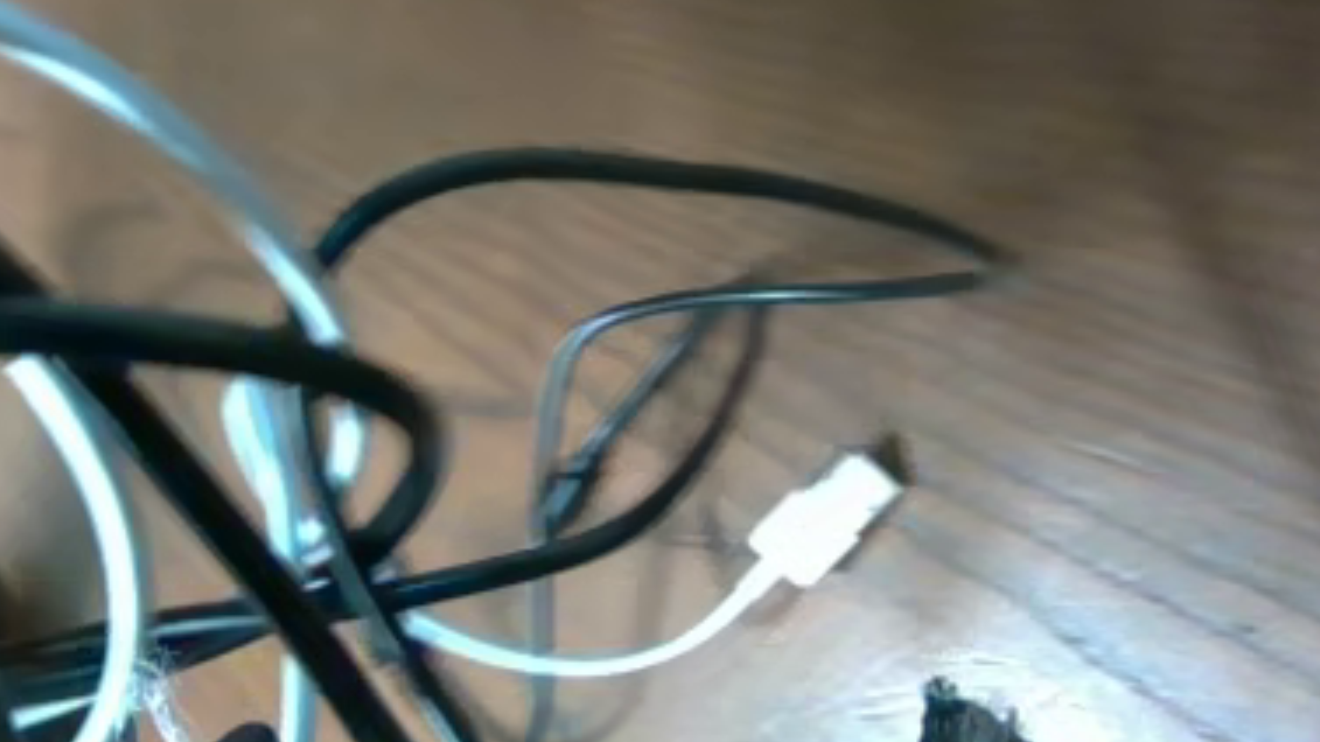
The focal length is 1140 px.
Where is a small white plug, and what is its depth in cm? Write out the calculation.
Position in the image: (817, 519)
Endpoints: (775, 565), (876, 464)
Span in the image = √((876 - 775)² + (565 - 464)²) = 143 px
Real span ≈ 2.9 cm
Distance = focal length · real span / span in the image = 1140 · 2.9 / 143 = 23.1 cm
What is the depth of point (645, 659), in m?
0.244
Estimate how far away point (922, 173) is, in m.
0.208
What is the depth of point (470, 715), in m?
0.282
